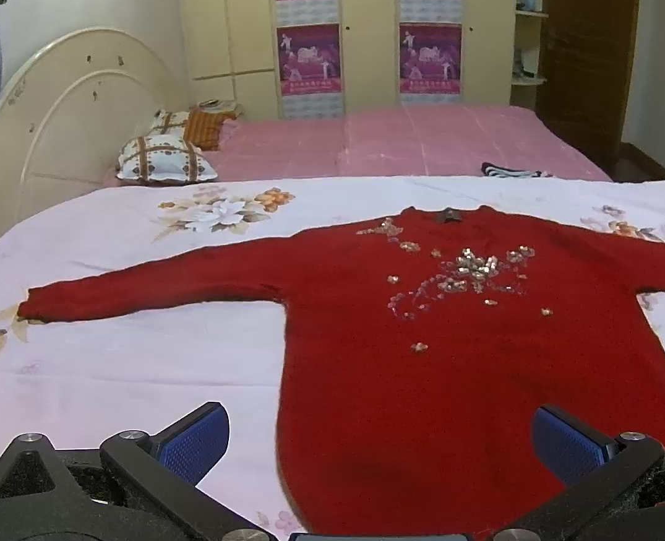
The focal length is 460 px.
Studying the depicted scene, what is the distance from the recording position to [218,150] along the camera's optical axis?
2034 mm

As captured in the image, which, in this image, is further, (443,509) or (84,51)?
(84,51)

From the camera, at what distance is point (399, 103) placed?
2.798m

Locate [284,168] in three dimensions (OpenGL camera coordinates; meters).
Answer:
(-0.187, 0.392, -1.748)

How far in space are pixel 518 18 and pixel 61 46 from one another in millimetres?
2812

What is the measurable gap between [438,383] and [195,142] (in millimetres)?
1909

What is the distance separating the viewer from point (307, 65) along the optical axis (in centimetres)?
269.2

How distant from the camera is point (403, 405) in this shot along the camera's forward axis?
39.4 cm

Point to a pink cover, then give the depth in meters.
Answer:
(413, 141), 1.738 meters

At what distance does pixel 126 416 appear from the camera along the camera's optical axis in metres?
0.404

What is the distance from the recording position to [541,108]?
3118 millimetres

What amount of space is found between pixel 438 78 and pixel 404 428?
2.758 metres

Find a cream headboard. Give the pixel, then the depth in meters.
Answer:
(67, 116), 1.441 meters

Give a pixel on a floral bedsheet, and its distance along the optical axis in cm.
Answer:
[91, 376], 45.0 cm

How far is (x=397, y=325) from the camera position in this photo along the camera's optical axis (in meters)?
0.489

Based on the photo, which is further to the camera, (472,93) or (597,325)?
(472,93)

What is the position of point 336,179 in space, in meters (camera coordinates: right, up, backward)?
(0.006, 0.169, -0.852)

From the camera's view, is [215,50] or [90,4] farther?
[215,50]

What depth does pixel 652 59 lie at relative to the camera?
2663 millimetres

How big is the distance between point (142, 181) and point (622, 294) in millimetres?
1548

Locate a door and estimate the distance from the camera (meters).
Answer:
(586,36), 2.768 meters

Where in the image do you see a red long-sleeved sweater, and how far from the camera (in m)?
(463, 358), 0.438 m
